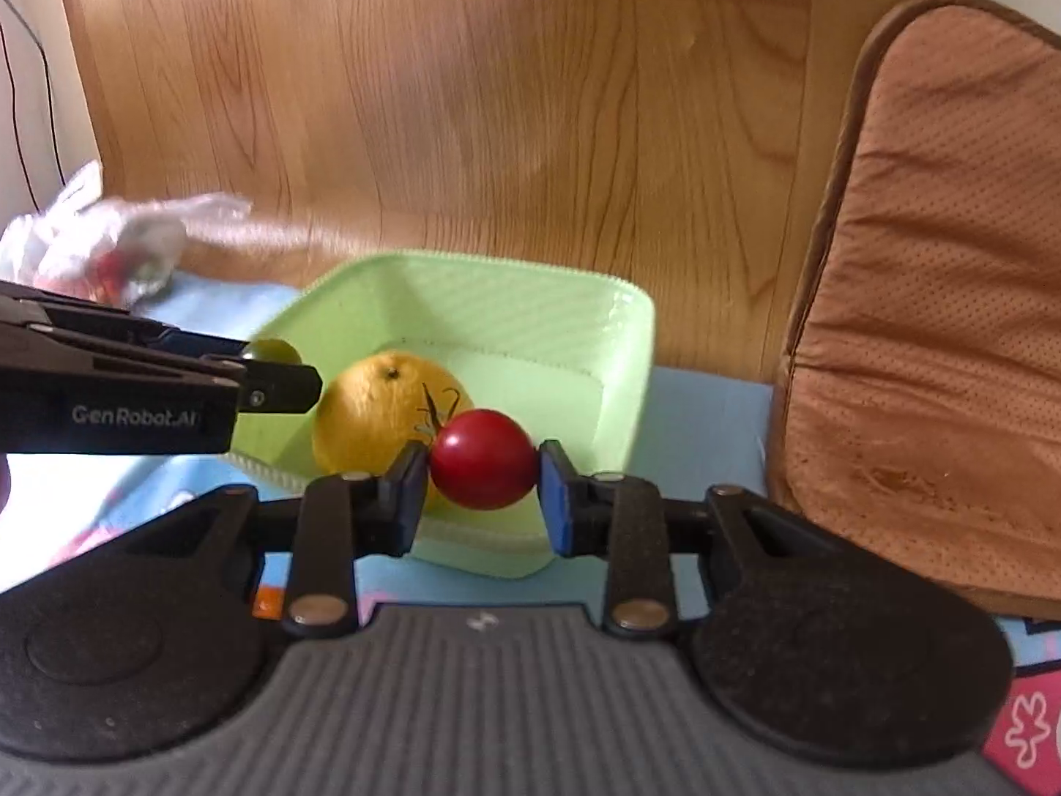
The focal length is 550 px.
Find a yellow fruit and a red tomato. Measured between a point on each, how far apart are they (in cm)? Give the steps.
Yellow fruit: pixel (372, 408), depth ≈ 17.2 cm
Red tomato: pixel (485, 463), depth ≈ 12.1 cm
Gap in the image plane ≈ 3.7 cm
Depth gap = 17.2 - 12.1 = 5.1 cm
Straight-line distance = √(gap in the image plane² + depth gap²) = √(3.7² + 5.1²) = 6.3 cm
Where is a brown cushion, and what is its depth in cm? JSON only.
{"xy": [945, 295], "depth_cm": 22.4}
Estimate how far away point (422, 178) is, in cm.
31.9
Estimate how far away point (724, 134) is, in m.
0.22
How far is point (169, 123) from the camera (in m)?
0.39
